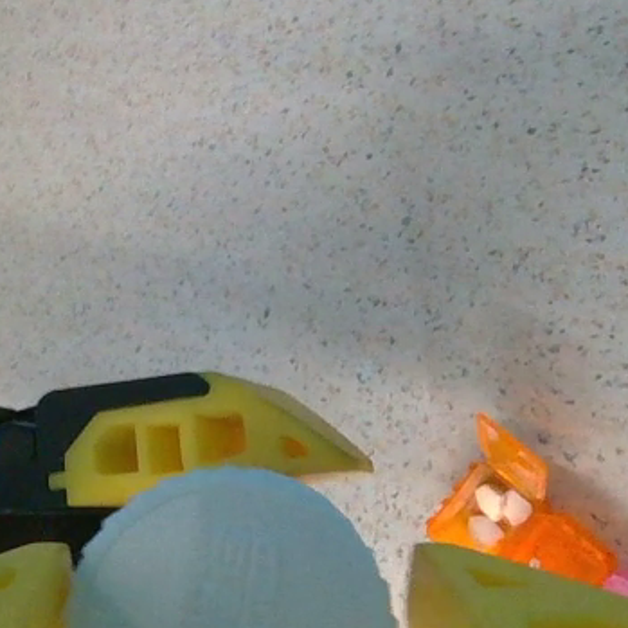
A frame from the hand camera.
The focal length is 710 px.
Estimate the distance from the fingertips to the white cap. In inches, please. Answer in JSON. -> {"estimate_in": 0.4}
